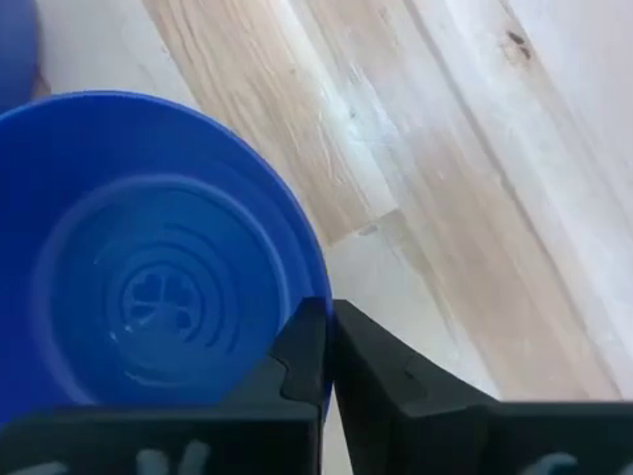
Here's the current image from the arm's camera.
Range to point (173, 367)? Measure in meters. 0.137 m
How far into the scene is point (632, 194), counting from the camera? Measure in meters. 0.143 m
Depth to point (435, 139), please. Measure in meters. 0.143 m
